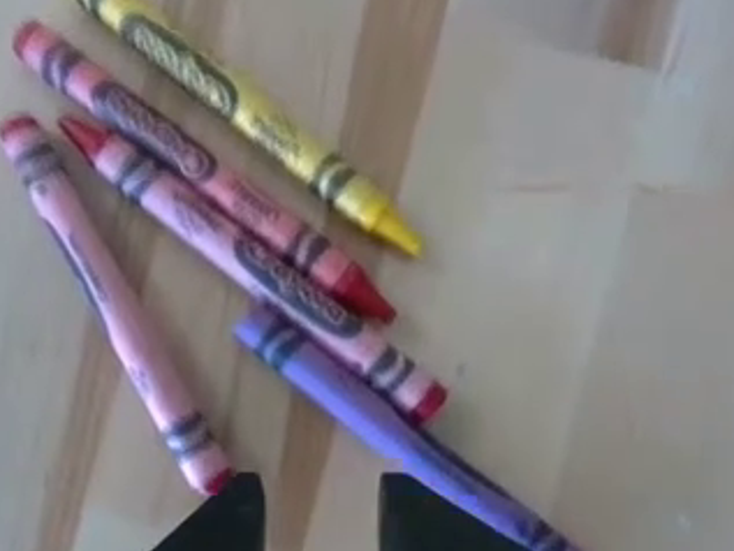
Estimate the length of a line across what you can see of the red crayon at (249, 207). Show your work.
Real span: about 9.2 cm
Opposite edges: (19, 33), (392, 315)
Apparent span = sqrt((392 - 19)^2 + (315 - 33)^2) = 468 px
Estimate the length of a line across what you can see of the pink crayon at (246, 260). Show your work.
Real span: about 9.1 cm
Opposite edges: (64, 119), (437, 409)
Apparent span = sqrt((437 - 64)^2 + (409 - 119)^2) = 472 px
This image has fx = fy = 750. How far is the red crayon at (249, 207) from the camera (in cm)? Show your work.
Depth = focal length * real span / apparent span = 750 * 9.2 / 468 = 14.7 cm
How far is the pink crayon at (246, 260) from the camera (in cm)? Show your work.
Depth = focal length * real span / apparent span = 750 * 9.1 / 472 = 14.5 cm
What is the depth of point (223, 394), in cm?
14.7
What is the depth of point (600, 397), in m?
0.14
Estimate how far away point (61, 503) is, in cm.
14.8
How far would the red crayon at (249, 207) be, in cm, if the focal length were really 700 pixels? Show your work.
Depth = focal length * real span / apparent span = 700 * 9.2 / 468 = 13.8 cm
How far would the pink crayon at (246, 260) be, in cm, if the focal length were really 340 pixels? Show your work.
Depth = focal length * real span / apparent span = 340 * 9.1 / 472 = 6.6 cm
